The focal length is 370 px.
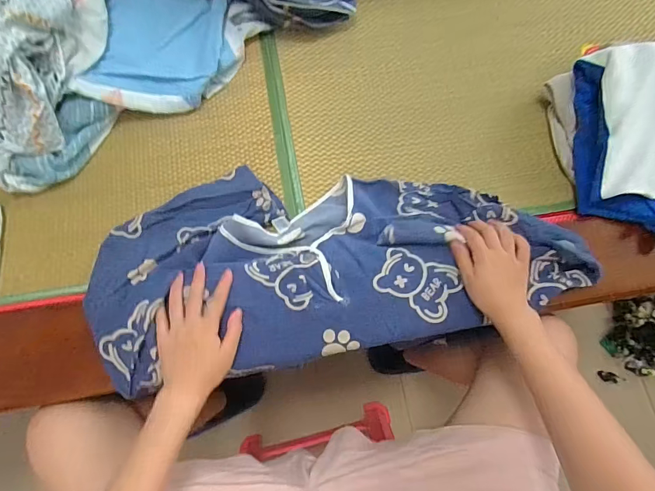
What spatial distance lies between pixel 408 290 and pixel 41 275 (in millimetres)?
510

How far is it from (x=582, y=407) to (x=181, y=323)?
17.28 inches

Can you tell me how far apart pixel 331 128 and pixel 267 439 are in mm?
726

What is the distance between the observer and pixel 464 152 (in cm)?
59.2

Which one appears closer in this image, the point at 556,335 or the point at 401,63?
the point at 556,335

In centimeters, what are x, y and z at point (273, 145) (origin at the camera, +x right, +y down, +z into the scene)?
(-8.6, -15.9, 59.0)

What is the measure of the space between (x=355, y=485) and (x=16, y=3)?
2.378 feet

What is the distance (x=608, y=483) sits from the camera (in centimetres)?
31.3

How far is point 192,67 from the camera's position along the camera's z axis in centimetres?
59.4

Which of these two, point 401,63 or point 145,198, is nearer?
point 145,198

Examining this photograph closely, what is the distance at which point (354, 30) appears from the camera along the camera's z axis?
646mm

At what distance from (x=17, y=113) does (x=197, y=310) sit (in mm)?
358

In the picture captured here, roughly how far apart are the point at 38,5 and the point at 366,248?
541mm

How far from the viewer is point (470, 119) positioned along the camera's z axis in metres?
0.61

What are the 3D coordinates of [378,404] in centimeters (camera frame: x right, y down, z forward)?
(12.4, 38.6, 90.0)

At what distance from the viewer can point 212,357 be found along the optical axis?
1.436 feet

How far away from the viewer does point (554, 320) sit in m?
0.52

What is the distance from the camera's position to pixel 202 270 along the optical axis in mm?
498

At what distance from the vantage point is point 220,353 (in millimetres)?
445

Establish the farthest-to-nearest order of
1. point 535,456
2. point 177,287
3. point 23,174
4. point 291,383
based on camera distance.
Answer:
point 291,383, point 23,174, point 177,287, point 535,456

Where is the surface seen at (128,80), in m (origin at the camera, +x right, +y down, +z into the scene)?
(-0.305, -0.252, 0.569)

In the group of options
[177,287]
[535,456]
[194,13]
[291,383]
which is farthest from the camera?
[291,383]

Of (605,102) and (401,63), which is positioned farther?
(401,63)
